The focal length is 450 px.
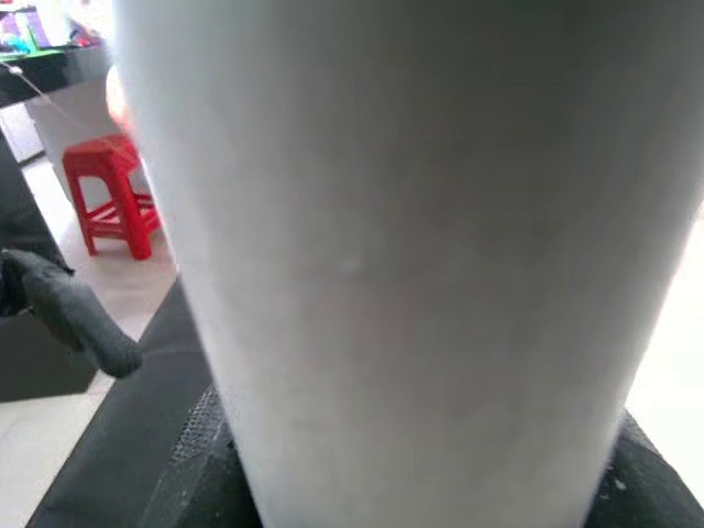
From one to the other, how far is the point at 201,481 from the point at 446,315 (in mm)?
40

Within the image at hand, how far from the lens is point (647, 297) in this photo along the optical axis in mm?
50

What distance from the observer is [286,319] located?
0.050m

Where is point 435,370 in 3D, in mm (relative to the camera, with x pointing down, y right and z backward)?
(13, 10, -51)

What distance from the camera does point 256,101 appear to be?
4.0 centimetres

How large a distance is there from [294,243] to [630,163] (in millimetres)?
33

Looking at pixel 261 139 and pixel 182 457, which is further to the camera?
pixel 182 457

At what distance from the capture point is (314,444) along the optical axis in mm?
58

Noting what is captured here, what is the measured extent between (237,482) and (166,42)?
55 millimetres

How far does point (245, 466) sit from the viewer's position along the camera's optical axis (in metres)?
0.062

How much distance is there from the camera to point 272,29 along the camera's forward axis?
37 mm

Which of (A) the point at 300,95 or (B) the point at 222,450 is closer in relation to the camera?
(A) the point at 300,95

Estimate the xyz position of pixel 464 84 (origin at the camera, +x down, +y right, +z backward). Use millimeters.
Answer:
(-14, 10, -37)

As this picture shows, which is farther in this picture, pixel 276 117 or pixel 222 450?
pixel 222 450

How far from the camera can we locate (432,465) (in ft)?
0.191

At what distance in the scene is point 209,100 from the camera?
0.041 meters

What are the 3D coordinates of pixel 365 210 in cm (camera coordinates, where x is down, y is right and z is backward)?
(-0.4, 0.1, -4.3)

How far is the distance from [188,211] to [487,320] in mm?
34

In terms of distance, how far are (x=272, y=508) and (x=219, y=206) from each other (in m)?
0.045

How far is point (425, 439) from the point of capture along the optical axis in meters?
0.056
